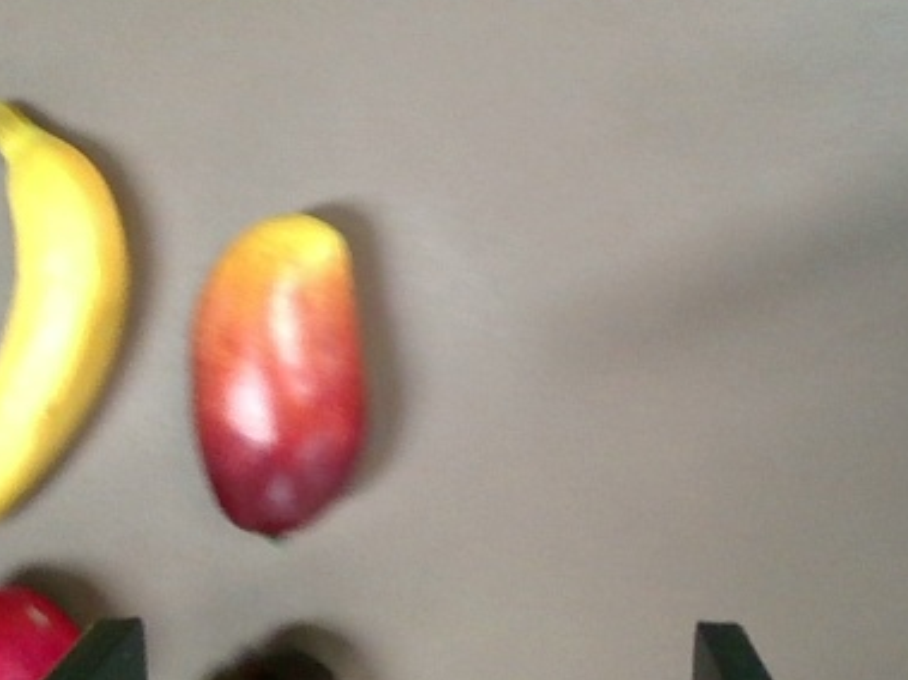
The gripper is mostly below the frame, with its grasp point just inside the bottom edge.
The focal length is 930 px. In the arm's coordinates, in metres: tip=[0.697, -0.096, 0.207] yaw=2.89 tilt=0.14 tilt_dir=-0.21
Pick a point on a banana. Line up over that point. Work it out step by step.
Banana: at (34, 393)
Spot straight below the gripper: (524, 424)
Gap right in the image ≈ -0.188 m
Gap up in the image ≈ 0.019 m
Image right, in the arm's axes = (cos(yaw), sin(yaw)) = (cos(2.89), sin(2.89)) = (-0.969, 0.249)
Image up, in the arm's axes = (-sin(yaw), cos(yaw)) = (-0.249, -0.969)
Move = gap right * image right + gap up * image up = -0.188 * (-0.969, 0.249) + 0.019 * (-0.249, -0.969) = (0.177, -0.065) m
Target = tip + move = (0.697, -0.096) + (0.177, -0.065) = (0.874, -0.161) m
Length of the move = sqrt(0.177^2 + (-0.065)^2) = 0.189 m
Lined up to begin with (within 0.02 m)? 0.189 >= 0.02, so no
